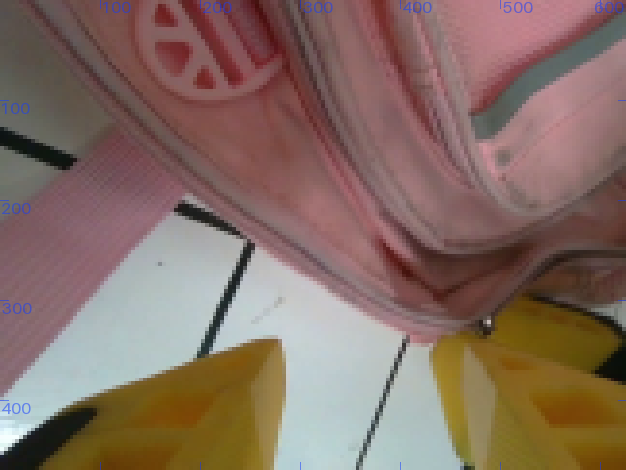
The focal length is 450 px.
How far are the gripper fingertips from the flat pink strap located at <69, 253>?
82 millimetres

